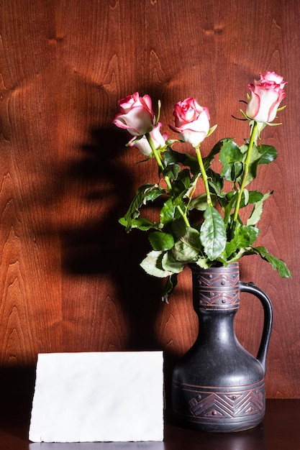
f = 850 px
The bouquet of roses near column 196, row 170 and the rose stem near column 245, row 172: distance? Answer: approximately 7.8 cm
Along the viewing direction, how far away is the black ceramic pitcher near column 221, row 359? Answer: approximately 110.5 cm
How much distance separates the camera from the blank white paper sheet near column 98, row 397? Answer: approximately 109.9 cm
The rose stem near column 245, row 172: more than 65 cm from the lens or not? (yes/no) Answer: yes
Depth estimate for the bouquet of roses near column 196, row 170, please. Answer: approximately 116.8 cm
